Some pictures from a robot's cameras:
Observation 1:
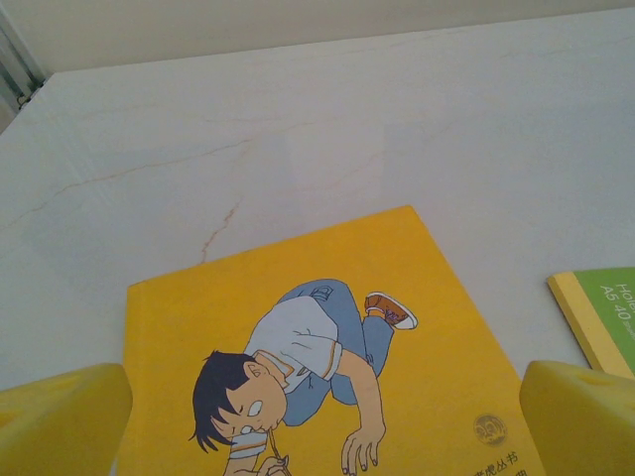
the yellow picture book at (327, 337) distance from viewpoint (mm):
158
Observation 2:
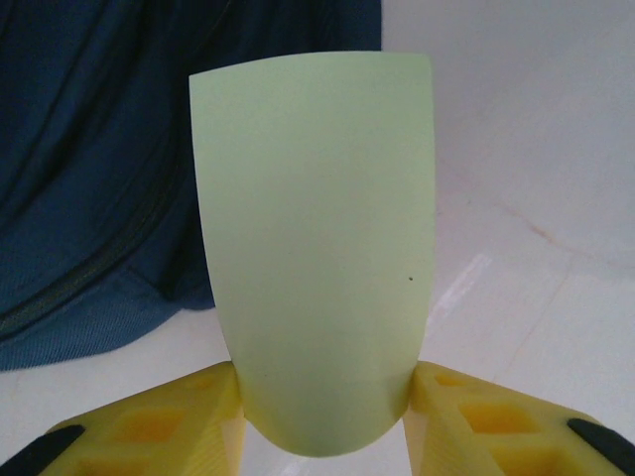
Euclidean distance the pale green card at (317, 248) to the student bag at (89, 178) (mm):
67
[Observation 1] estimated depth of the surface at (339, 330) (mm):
160
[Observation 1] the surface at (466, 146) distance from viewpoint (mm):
251
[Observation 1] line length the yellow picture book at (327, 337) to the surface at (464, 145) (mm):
165
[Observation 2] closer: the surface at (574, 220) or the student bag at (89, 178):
student bag at (89, 178)
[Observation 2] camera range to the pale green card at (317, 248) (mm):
76
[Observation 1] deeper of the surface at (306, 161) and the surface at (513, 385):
surface at (306, 161)
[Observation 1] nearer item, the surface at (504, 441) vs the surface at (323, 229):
surface at (504, 441)
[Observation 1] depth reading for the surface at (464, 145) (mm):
252
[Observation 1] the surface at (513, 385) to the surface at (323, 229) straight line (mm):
108
